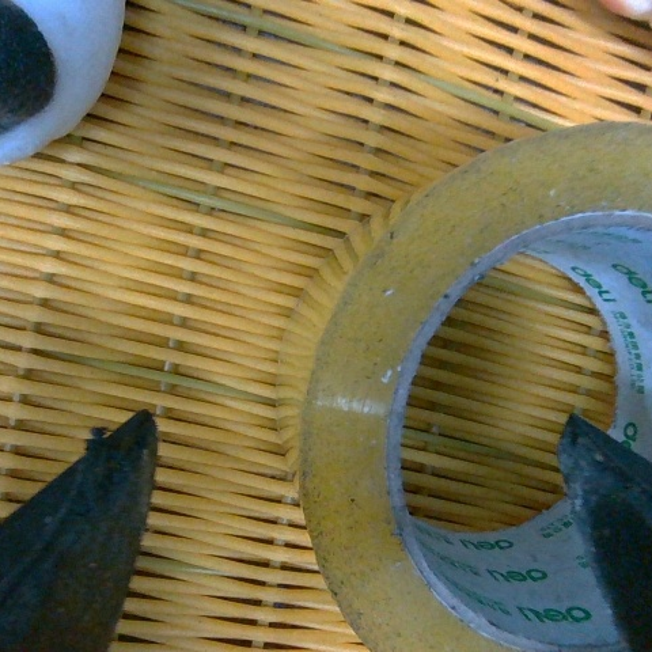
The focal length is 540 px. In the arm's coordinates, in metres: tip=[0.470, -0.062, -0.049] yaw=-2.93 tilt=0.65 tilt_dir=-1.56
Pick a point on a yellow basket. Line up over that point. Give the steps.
Yellow basket: pixel (87, 284)
Spot straight below the gripper: (356, 432)
Gap right in the image ≈ -0.058 m
Gap up in the image ≈ 0.032 m
Image right, in the arm's axes = (cos(yaw), sin(yaw)) = (cos(-2.93), sin(-2.93)) = (-0.978, -0.210)
Image up, in the arm's axes = (-sin(yaw), cos(yaw)) = (0.210, -0.978)
Move = gap right × image right + gap up × image up = -0.058 × (-0.978, -0.210) + 0.032 × (0.210, -0.978) = (0.063, -0.019) m
Target = tip + move = (0.470, -0.062) + (0.063, -0.019) = (0.533, -0.081) m
Distance to move = √(0.063² + (-0.019)²) = 0.066 m
Lined up before the move (within 0.02 m)? 0.066 ≥ 0.02, so no
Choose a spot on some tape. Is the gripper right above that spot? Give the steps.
Tape: pixel (624, 207)
Spot straight below the gripper: (356, 432)
Gap right in the image ≈ 0.040 m
Gap up in the image ≈ 0.040 m
Image right, in the arm's axes = (cos(yaw), sin(yaw)) = (cos(-2.93), sin(-2.93)) = (-0.978, -0.210)
Image up, in the arm's axes = (-sin(yaw), cos(yaw)) = (0.210, -0.978)
Move = gap right × image right + gap up × image up = 0.040 × (-0.978, -0.210) + 0.040 × (0.210, -0.978) = (-0.031, -0.048) m
Target = tip + move = (0.470, -0.062) + (-0.031, -0.048) = (0.439, -0.110) m
Distance to move = √((-0.031)² + (-0.048)²) = 0.057 m
Lined up (within 0.02 m)? 0.057 ≥ 0.02, so no
